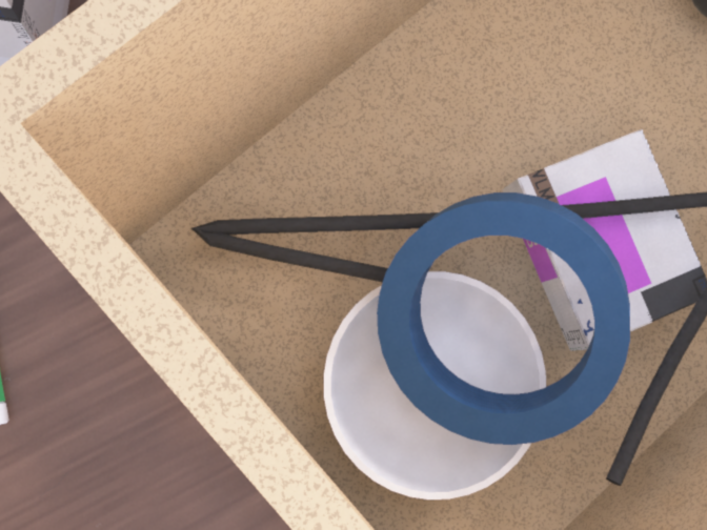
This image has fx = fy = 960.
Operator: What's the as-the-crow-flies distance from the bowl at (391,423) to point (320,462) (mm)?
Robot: 37
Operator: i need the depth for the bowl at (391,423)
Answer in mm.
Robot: 443
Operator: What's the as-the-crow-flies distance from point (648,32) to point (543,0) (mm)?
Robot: 56
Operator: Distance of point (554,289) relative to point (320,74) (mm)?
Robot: 147
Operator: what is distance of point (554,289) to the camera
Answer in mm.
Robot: 448
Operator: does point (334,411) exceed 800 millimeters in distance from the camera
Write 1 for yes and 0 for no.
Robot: 0
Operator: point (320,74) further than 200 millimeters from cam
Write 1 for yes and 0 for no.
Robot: 1
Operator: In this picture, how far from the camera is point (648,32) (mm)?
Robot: 485
